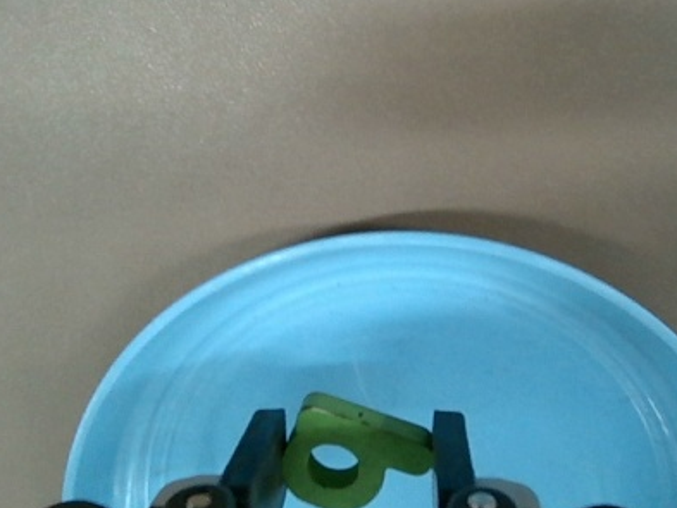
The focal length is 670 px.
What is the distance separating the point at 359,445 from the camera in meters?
0.15

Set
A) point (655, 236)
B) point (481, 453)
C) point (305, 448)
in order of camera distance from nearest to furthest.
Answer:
point (305, 448), point (655, 236), point (481, 453)

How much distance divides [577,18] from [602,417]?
11.4cm

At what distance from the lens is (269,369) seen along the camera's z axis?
203mm

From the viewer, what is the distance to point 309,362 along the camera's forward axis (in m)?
0.20

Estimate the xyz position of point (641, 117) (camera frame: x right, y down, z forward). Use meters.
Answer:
(0.082, -0.037, 0.172)

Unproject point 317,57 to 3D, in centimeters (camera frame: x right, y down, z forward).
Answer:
(-0.5, -5.3, 17.9)

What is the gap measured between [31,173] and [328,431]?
117 millimetres

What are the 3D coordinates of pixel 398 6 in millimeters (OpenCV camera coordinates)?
(16, -66, 172)

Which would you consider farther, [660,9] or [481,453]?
[481,453]

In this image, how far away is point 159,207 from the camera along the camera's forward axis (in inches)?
7.80

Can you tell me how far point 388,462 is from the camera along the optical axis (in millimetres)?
152

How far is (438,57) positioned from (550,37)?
0.03 metres

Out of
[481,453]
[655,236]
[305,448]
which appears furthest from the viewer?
[481,453]

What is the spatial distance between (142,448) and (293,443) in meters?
0.08

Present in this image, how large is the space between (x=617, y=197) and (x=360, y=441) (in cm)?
9.6

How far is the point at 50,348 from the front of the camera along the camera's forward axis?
0.22m

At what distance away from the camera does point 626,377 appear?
0.611 ft

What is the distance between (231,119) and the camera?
0.19 metres

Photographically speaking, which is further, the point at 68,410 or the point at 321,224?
the point at 68,410

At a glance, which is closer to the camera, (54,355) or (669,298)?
(669,298)

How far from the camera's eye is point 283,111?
0.607 feet
